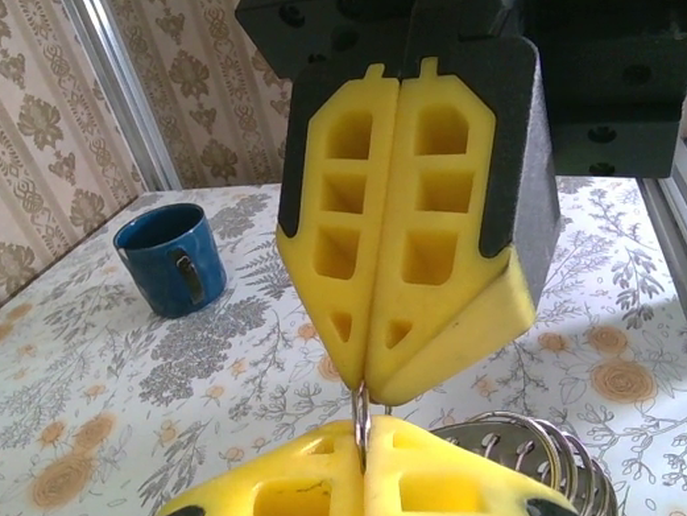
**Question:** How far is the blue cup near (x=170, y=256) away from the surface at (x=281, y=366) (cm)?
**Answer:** 14.5

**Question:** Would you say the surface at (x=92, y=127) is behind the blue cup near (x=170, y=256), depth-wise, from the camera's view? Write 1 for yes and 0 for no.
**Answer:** 1

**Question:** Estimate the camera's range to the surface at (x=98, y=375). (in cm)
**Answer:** 46.6

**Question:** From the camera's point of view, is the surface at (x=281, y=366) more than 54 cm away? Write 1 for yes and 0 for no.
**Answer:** 0

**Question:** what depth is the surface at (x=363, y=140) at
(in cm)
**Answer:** 10.9

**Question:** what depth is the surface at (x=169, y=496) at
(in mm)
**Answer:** 341

